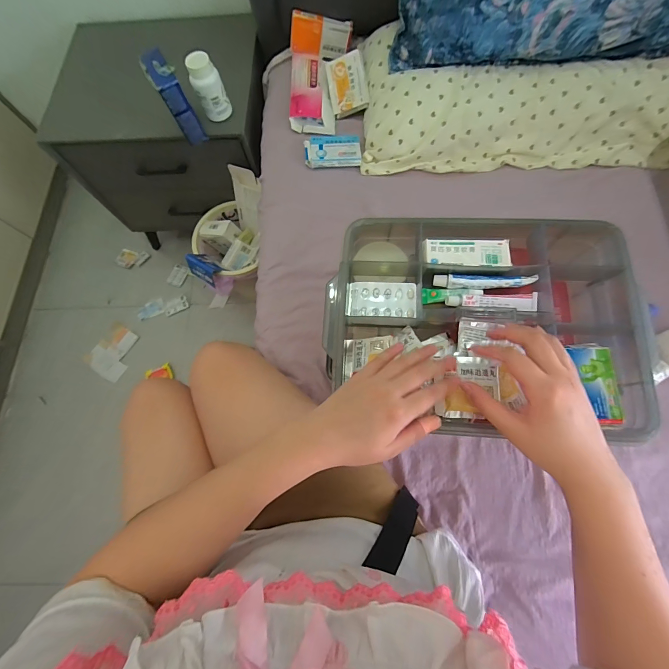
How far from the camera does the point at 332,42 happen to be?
0.69m

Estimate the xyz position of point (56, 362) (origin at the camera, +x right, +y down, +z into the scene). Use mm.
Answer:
(-844, 84, 979)

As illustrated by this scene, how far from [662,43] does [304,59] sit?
2.141ft

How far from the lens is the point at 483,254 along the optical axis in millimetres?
402

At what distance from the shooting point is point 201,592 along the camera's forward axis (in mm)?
229

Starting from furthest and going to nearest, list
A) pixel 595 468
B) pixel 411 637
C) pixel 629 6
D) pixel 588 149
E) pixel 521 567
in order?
pixel 588 149 > pixel 629 6 > pixel 521 567 > pixel 595 468 > pixel 411 637

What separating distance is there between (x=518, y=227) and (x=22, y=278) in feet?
4.33

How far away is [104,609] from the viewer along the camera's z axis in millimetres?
252

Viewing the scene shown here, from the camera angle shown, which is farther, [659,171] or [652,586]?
[659,171]

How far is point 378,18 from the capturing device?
669mm

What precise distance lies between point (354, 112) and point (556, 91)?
0.39 meters

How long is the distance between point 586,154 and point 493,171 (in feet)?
0.59

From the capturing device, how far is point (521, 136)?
63.0 centimetres

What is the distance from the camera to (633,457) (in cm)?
49.9

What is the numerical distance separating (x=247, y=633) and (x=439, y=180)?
723 millimetres

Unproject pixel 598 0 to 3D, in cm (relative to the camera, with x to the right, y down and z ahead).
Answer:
(42.0, -53.0, 51.3)

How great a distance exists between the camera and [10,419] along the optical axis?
36.41 inches

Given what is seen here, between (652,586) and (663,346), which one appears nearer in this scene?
(652,586)

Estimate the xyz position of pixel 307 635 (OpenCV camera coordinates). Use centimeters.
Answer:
(-1.8, 20.3, 21.8)

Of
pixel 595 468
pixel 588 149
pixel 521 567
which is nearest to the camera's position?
pixel 595 468

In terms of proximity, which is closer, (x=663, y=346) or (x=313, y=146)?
(x=663, y=346)

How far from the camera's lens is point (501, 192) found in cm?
65.6

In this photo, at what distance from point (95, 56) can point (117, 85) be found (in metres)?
0.06
